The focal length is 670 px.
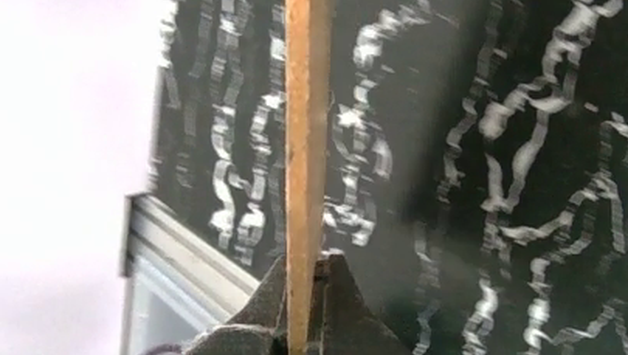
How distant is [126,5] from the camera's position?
23.95 inches

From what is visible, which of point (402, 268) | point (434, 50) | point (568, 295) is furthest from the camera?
point (402, 268)

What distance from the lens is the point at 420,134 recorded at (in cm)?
41.8

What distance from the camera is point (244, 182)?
55.8 cm

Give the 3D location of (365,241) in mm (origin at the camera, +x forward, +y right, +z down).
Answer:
(465, 36, 44)

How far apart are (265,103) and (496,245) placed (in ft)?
0.729

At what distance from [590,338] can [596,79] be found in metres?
0.137

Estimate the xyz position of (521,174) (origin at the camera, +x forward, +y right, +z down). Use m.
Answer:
(0.370, 0.116, -0.002)

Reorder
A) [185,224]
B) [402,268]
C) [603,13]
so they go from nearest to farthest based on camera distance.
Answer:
[603,13], [402,268], [185,224]

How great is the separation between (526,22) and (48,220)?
0.469 m

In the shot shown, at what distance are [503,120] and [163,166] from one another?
0.369m

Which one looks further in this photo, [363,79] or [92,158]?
[92,158]

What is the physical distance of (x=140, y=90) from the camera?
64.8cm

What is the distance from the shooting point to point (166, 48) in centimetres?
61.9

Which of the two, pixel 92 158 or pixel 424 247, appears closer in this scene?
pixel 424 247

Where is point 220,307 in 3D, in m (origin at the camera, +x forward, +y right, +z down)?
(0.604, -0.082, 0.117)

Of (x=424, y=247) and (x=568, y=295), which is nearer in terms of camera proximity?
(x=568, y=295)

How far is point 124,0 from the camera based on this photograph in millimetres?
605

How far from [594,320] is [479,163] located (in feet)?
0.351

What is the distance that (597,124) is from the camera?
33.6cm

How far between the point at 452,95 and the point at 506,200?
71mm

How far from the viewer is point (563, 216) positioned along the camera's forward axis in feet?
1.163

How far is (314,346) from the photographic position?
0.298 ft
